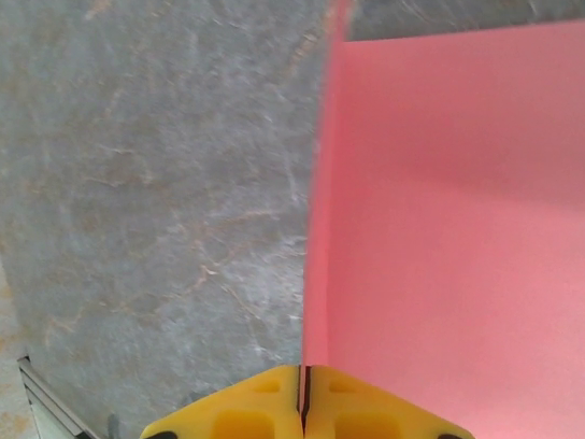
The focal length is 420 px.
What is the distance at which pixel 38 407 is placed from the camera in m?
0.623

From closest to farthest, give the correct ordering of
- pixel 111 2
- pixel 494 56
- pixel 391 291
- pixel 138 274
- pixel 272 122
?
pixel 494 56 → pixel 391 291 → pixel 272 122 → pixel 111 2 → pixel 138 274

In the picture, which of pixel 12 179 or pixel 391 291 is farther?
pixel 12 179

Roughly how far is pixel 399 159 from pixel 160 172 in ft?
0.500

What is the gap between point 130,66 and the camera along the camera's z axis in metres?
0.238

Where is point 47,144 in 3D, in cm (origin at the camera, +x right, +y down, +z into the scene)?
(-19.8, -6.1, 34.7)

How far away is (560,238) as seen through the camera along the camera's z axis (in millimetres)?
114

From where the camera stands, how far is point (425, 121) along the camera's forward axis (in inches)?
5.21

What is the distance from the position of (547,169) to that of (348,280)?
0.081 meters

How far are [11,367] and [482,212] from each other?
73.0cm

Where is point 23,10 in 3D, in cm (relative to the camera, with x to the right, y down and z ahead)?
(-19.6, -15.2, 31.4)

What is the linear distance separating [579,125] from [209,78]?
5.93 inches

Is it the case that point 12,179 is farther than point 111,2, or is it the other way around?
point 12,179

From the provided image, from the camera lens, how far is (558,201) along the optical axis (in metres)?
0.113

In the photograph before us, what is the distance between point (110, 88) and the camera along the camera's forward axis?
0.850 ft

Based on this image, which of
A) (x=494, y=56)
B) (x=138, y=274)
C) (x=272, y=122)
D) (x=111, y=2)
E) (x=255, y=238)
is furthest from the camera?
(x=138, y=274)

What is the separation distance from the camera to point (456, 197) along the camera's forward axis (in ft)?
0.430

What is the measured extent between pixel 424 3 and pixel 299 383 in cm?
11.3

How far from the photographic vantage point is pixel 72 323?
1.386 ft

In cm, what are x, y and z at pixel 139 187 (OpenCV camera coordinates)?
(-9.5, -2.0, 26.5)

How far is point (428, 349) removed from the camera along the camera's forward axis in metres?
0.150

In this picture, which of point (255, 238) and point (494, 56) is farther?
point (255, 238)

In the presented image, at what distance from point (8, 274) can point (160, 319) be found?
0.377 meters
